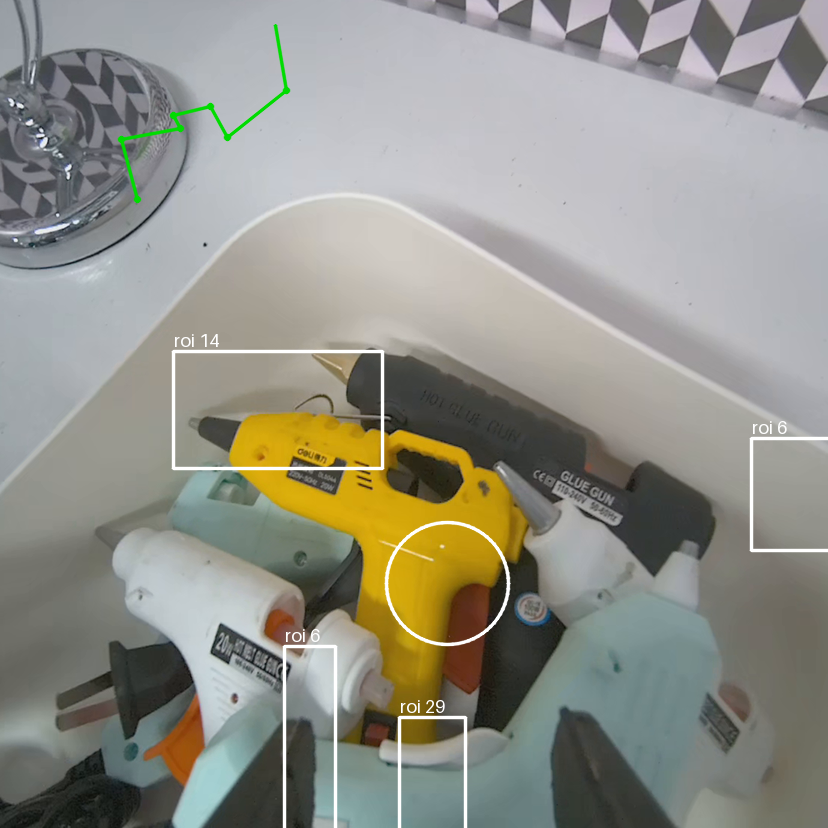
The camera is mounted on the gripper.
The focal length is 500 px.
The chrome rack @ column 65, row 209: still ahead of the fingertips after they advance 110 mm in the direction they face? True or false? True
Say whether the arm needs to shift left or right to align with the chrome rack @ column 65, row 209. Left
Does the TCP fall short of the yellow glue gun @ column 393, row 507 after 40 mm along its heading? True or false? True
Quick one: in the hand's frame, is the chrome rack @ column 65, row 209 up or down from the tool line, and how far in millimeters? Up by 66 mm
